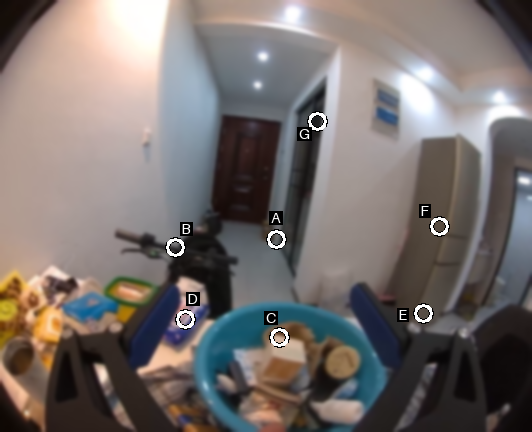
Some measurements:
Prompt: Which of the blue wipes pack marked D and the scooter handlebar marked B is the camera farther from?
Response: The scooter handlebar.

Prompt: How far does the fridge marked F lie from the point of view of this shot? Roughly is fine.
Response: 120 cm.

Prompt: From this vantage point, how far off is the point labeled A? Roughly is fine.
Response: 342 cm.

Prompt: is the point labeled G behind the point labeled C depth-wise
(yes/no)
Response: Yes.

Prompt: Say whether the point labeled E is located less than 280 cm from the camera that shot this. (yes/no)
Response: Yes.

